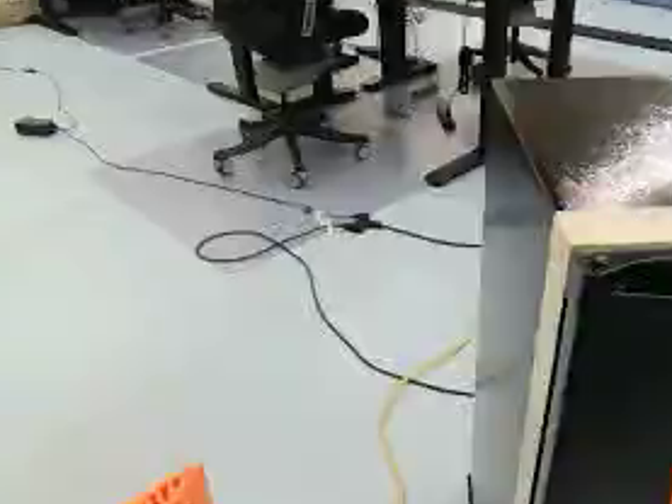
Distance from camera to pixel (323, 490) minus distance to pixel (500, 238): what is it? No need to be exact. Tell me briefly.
The front-to-back separation from pixel (500, 238) back to pixel (323, 490) is 0.5 m.
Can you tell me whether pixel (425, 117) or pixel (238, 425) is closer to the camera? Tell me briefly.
Of pixel (425, 117) and pixel (238, 425), the shallower in depth is pixel (238, 425).
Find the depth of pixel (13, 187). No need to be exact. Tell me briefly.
The estimated depth of pixel (13, 187) from the camera is 2.7 m.
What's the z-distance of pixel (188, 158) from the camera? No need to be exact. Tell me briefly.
The range from the camera to pixel (188, 158) is 2.8 m.
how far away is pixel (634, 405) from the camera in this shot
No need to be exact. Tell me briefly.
The z-distance from the camera to pixel (634, 405) is 0.4 m.
